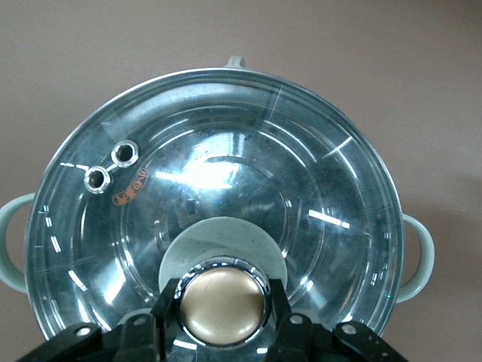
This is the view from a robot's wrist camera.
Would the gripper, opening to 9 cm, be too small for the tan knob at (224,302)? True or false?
False.
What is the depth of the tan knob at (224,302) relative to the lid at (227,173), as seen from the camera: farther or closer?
Closer.
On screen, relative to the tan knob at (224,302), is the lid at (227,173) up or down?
Up.
